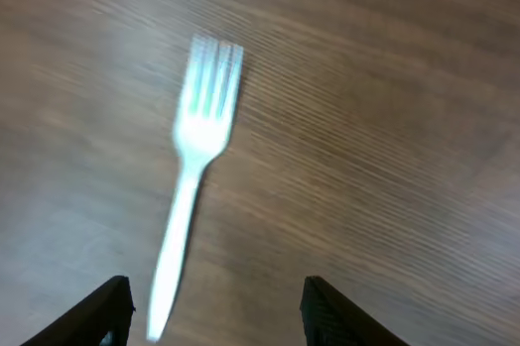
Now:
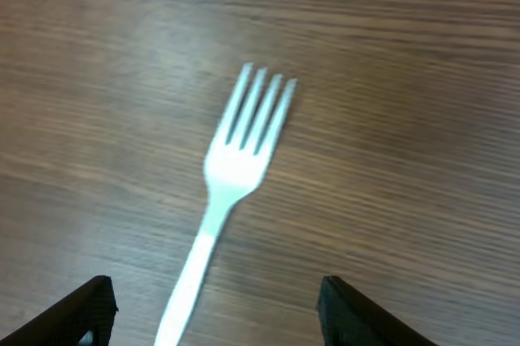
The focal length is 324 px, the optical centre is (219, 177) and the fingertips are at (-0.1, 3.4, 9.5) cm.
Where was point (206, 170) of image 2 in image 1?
[175, 137]
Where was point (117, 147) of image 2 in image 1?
[90, 101]
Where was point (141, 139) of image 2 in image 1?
[114, 98]
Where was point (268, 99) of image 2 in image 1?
[222, 73]
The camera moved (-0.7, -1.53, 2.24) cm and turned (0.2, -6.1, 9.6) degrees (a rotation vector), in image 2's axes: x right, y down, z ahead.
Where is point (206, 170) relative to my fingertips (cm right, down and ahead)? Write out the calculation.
Match in image 1: (175, 137)
Lens distortion: small
Without the rotation = (175, 137) rotated by (-0.2, 6.1, -9.6) degrees = (204, 143)
Disparity in y = 143 - 170 = -27 px
Pixels from centre = 143 - 177 = -34 px
Depth = (focal length × move down - pixels from centre × move ahead) / disparity = (324 × (-1.53) - (-34) × 2.24) / (-27) = (-495.72 - (-76.16)) / (-27) = -419.56 / (-27) = 15.5 cm
Right of the camera = (x - centre x) × depth / focal length = (206 - 219) × 15.5 / 324 = -0.6 cm
Down from the camera = (y - centre y) × depth / focal length = (170 - 177) × 15.5 / 324 = -0.3 cm
Offset = (right, down, depth) - fingertips = (-0.6, -0.3, 15.5) - (-0.1, 3.4, 9.5) = (-0.5, -3.7, 6.0) cm
Between the fingers? no
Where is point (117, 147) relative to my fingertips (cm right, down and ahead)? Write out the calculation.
Match in image 1: (90, 101)
Lens distortion: small
Without the rotation = (90, 101) rotated by (-0.2, 6.1, -9.6) degrees = (118, 124)
Disparity in y = 124 - 147 = -23 px
Pixels from centre = 124 - 177 = -53 px
Depth = (focal length × move down - pixels from centre × move ahead) / disparity = (324 × (-1.53) - (-53) × 2.24) / (-23) = (-495.72 - (-118.72)) / (-23) = -377 / (-23) = 16.4 cm
Right of the camera = (x - centre x) × depth / focal length = (117 - 219) × 16.4 / 324 = -5.2 cm
Down from the camera = (y - centre y) × depth / focal length = (147 - 177) × 16.4 / 324 = -1.5 cm
Offset = (right, down, depth) - fingertips = (-5.2, -1.5, 16.4) - (-0.1, 3.4, 9.5) = (-5.1, -4.9, 6.9) cm
Between the fingers? no
